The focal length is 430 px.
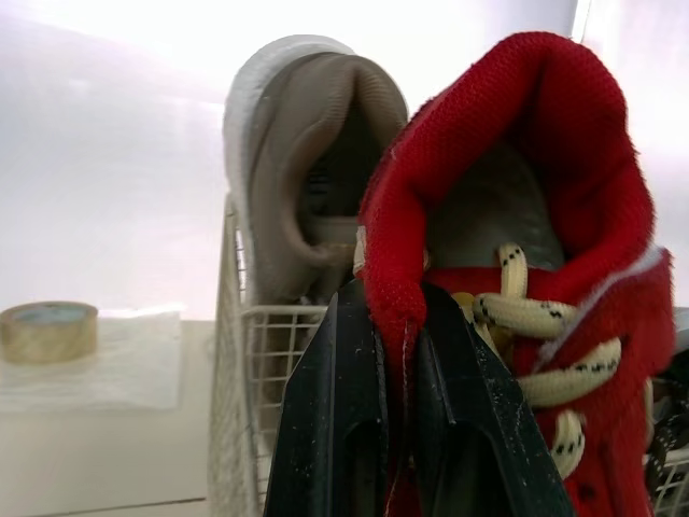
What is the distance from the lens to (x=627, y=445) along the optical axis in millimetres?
80

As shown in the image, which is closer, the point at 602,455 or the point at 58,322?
the point at 602,455

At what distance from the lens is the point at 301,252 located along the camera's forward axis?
17.9cm

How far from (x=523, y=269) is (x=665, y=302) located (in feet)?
0.083

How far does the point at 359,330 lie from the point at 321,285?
0.123 m

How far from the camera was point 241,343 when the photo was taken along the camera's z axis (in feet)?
0.607

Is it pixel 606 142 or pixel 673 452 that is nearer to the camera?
pixel 606 142

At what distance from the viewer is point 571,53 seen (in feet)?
0.230

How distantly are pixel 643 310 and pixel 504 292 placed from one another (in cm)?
2.4

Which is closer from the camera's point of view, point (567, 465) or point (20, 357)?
point (567, 465)

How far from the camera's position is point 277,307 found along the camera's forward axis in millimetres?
187

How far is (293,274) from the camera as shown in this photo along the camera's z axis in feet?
0.597

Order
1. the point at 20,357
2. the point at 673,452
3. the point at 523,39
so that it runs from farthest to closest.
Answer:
the point at 20,357 → the point at 673,452 → the point at 523,39

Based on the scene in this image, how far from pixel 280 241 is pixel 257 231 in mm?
15

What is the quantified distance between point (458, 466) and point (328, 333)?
1.06 inches

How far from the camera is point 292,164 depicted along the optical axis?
0.169m

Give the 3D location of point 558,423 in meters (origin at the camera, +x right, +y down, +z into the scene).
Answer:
(0.037, 0.029, 0.073)

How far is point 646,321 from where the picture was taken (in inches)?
2.98

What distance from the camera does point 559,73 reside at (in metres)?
0.071

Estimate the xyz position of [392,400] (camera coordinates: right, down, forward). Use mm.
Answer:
(7, 23, 68)

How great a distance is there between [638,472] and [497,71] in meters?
0.082

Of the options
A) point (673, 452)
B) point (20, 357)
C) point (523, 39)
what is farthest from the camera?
point (20, 357)

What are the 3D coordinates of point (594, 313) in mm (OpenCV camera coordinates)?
(43, 10, 73)
